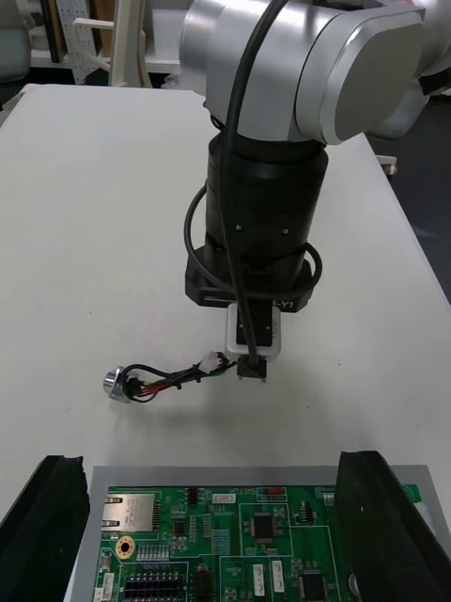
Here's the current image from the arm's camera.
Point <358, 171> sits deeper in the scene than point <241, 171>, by 0.427 metres.
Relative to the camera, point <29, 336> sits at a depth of 0.426 metres.
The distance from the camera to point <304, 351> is 0.442 metres.
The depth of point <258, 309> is 0.293 metres.
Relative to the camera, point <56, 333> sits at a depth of 0.431 metres.
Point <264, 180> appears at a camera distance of 0.240 metres.
